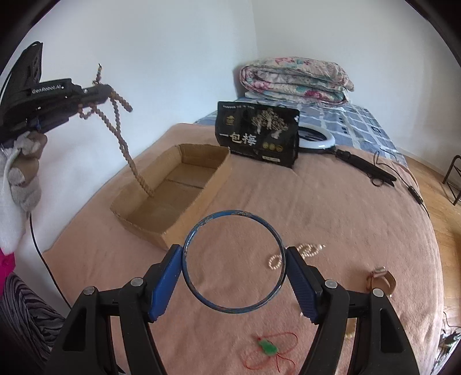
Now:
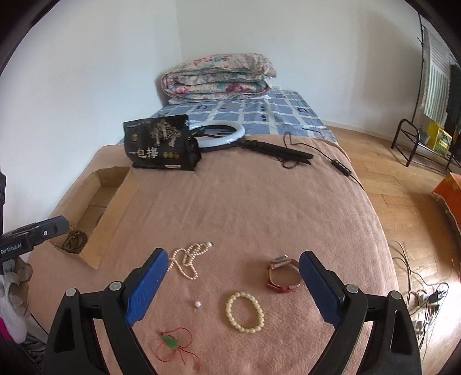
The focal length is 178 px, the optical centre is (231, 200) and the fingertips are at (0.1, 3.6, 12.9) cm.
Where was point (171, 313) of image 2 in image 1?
[273, 317]
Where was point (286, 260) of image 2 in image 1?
[383, 272]
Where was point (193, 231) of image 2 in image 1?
[301, 230]
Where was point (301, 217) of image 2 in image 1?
[390, 234]
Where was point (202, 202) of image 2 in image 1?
[307, 201]
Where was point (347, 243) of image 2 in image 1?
[420, 265]
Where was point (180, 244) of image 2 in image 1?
[288, 241]
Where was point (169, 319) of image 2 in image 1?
[271, 322]
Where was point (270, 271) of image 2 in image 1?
[371, 280]
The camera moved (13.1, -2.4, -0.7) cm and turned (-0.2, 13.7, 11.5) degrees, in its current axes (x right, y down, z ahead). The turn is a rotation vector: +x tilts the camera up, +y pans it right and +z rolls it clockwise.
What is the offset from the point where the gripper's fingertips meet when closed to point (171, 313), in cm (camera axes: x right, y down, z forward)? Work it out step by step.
In image 1: (273, 317)
Lens distortion: too large to triangulate
Depth: about 21.8 cm
Right of the camera: about -9.2 cm
Down from the camera: about 17.2 cm
Offset = (right, down, depth) - fingertips = (-9.2, 17.2, 21.8) - (0.1, 3.6, 12.9) = (-9.3, 13.6, 8.9) cm
Is that point where the fingertips would close? no
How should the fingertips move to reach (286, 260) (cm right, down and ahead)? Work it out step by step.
In image 1: (383, 272)
Lens distortion: too large to triangulate
Depth: about 25.5 cm
Right of the camera: about 8.4 cm
Down from the camera: about 9.4 cm
Offset = (right, down, depth) - fingertips = (8.4, 9.4, 25.5) - (0.1, 3.6, 12.9) = (8.3, 5.8, 12.6) cm
Is that point where the fingertips would close? no
